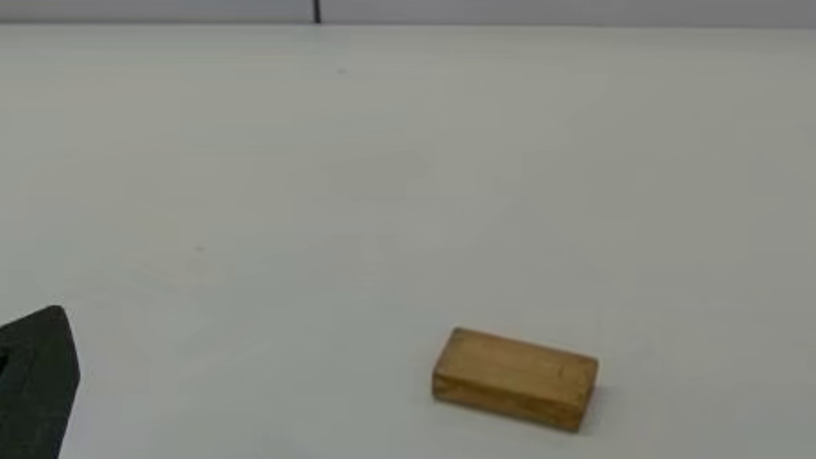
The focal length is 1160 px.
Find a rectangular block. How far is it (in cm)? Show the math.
Position in the image: (516, 377)
Endpoints: (436, 360), (591, 397)
Size in the image = √((591 - 436)² + (397 - 360)²) = 159 px
True size ≈ 6.0 cm
Distance from the camera = focal length · true size / size in the image = 1160 · 6.0 / 159 = 43.8 cm
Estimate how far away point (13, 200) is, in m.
0.554
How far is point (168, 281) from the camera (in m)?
0.501
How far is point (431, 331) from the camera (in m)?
0.472
